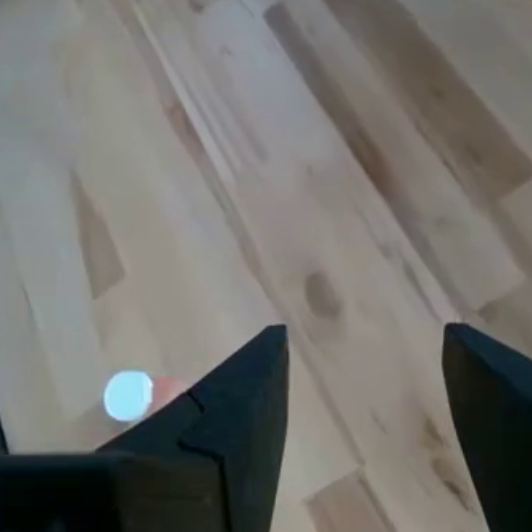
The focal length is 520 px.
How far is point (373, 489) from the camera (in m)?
0.294
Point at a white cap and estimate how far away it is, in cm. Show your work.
Location: (129, 386)
Endpoints: (103, 396), (152, 396)
Size in pixels = 152 - 103 = 49 px
Physical size ~ 2.8 cm
Depth = focal length * physical size / size in pixels = 520 * 2.8 / 49 = 29.7 cm
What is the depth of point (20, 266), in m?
0.408
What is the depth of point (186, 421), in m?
0.065
